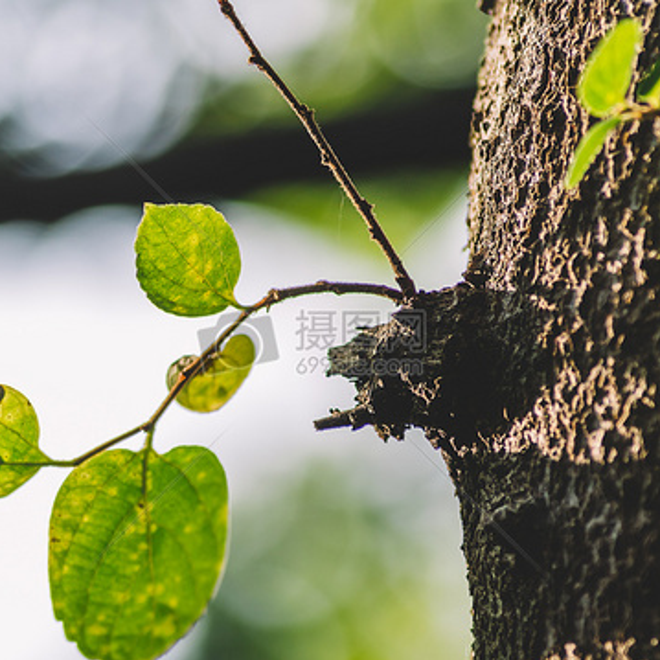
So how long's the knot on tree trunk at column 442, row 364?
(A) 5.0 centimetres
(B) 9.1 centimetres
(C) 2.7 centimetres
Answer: A
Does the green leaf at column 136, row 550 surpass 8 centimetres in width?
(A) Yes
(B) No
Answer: B
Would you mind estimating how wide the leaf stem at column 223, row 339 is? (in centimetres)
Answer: 0.2 centimetres.
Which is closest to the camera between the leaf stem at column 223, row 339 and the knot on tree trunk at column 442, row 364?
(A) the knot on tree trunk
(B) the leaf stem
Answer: A
